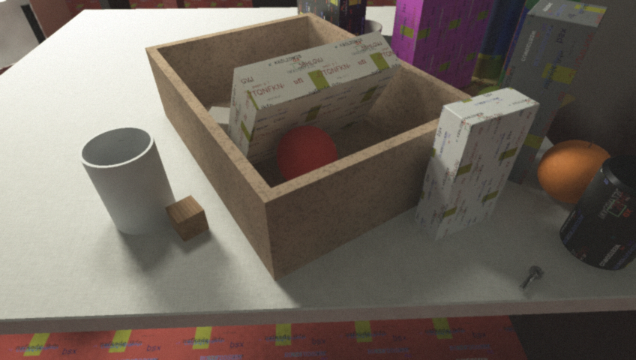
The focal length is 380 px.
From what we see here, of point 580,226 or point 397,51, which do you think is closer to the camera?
point 580,226

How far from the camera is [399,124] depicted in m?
0.582

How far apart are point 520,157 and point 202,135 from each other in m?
0.412

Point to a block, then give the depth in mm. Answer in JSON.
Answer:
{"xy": [187, 217], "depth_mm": 431}

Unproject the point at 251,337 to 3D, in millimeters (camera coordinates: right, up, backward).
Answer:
(-219, -519, -1246)

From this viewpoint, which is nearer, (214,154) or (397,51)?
(214,154)

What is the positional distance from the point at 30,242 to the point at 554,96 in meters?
0.638

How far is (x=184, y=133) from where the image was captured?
21.83 inches

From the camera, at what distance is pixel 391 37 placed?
903 mm

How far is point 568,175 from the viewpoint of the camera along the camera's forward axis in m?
0.455

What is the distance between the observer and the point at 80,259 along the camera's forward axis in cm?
42.9

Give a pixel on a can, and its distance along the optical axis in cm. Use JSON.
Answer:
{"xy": [605, 217], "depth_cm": 38.3}

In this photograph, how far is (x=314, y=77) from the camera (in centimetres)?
45.3

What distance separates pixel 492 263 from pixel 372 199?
0.503 ft

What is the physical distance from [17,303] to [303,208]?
312 mm

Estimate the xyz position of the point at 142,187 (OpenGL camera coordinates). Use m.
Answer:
(-0.195, -0.009, -0.419)

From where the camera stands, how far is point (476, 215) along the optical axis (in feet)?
1.496

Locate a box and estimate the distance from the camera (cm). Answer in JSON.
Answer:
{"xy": [548, 64], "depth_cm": 42.3}

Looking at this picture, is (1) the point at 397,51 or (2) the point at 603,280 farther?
(1) the point at 397,51

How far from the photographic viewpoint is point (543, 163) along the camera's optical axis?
48.6cm
